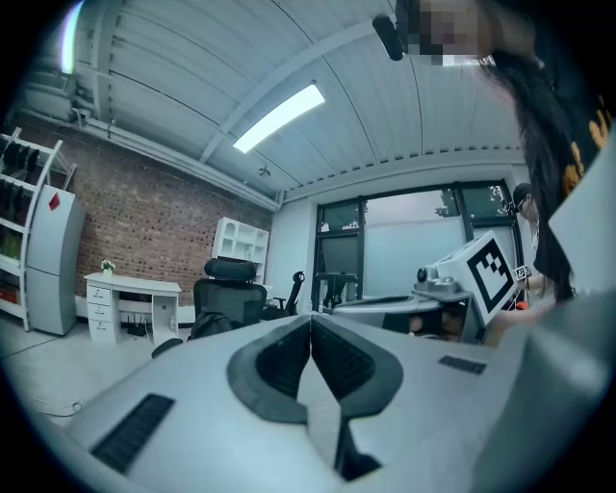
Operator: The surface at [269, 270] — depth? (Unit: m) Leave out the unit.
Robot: 2.959
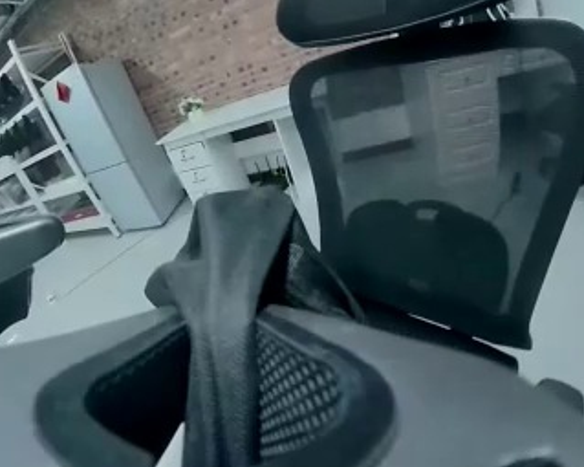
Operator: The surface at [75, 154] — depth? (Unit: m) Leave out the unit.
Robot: 1.698
